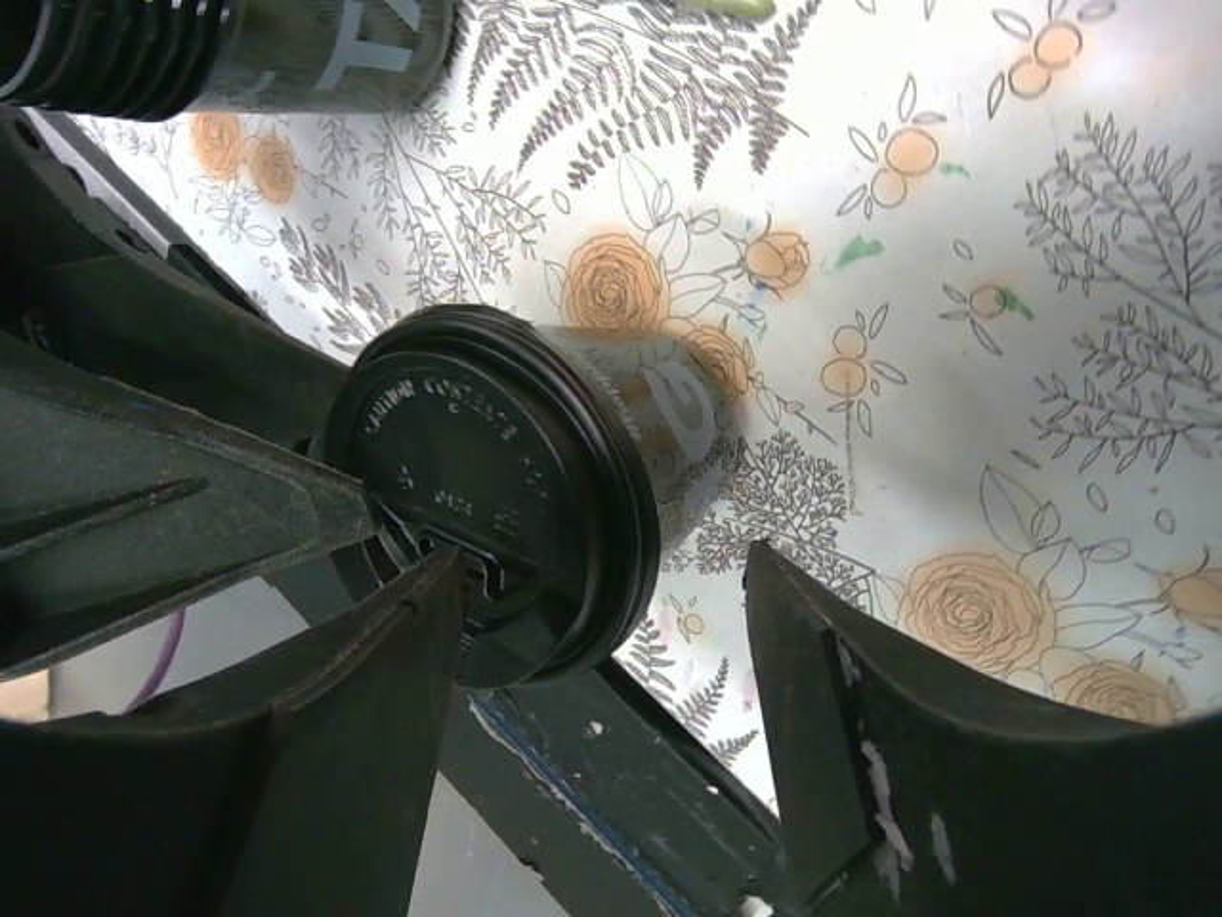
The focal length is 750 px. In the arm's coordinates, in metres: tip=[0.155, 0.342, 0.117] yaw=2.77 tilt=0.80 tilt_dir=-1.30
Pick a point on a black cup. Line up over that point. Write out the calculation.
Black cup: pixel (558, 453)
Spot straight below the gripper: (620, 553)
Error right in the picture ≈ -0.010 m
Error up in the picture ≈ 0.021 m
Picture right, in the arm's axes = (cos(yaw), sin(yaw)) = (cos(2.77), sin(2.77)) = (-0.932, 0.363)
Picture up, in the arm's axes = (-sin(yaw), cos(yaw)) = (-0.363, -0.932)
Move = error right * picture right + error up * picture up = -0.010 * (-0.932, 0.363) + 0.021 * (-0.363, -0.932) = (0.002, -0.023) m
Goal = tip + move = (0.155, 0.342) + (0.002, -0.023) = (0.157, 0.319) m
Length of the move = sqrt(0.002^2 + (-0.023)^2) = 0.023 m
Lined up before moving (within 0.02 m)? 0.023 >= 0.02, so no
